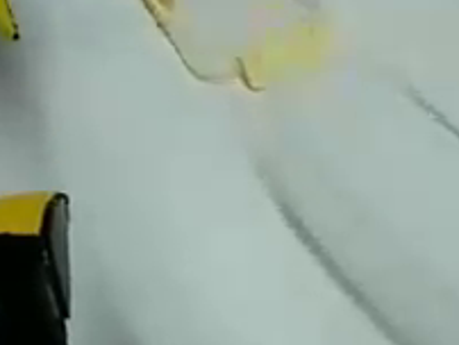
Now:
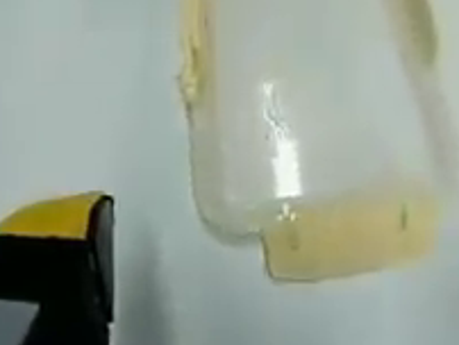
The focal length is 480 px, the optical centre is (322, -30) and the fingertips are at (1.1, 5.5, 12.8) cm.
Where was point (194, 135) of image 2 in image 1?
[171, 37]
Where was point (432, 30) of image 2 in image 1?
out of view
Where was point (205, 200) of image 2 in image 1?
[193, 65]
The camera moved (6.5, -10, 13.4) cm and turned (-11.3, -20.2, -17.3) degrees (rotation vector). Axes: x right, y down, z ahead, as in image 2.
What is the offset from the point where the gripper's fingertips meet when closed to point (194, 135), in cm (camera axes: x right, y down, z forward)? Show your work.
In image 1: (171, 37)
Lens distortion: noticeable, but triangulation still works here
Corrected for the turn = (171, 37) rotated by (11.3, 20.2, 17.3) degrees = (345, -79)
Disparity in y = -79 - 135 = -214 px
Pixels from centre = -79 - (-30) = -49 px
Depth = (focal length * move down - pixels from centre * move ahead) / disparity = (480 * (-10) - (-49) * 13.4) / (-214) = (-4800 - (-656.6)) / (-214) = -4143.4 / (-214) = 19.4 cm
Right of the camera ≈ -5.5 cm
Down from the camera ≈ 7.1 cm
Offset = (right, down, depth) - fingertips = (-5.5, 7.1, 19.4) - (1.1, 5.5, 12.8) = (-6.6, 1.6, 6.6) cm
Between the fingers? no
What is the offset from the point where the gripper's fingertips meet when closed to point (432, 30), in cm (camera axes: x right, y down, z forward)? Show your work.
In image 1: out of view, so can't triangulate
Estimated depth ≈ 20.0 cm
Right of the camera ≈ 4.7 cm
Down from the camera ≈ 2.6 cm
Offset = (right, down, depth) - fingertips = (4.7, 2.6, 20.0) - (1.1, 5.5, 12.8) = (3.6, -2.9, 7.2) cm
Between the fingers? no
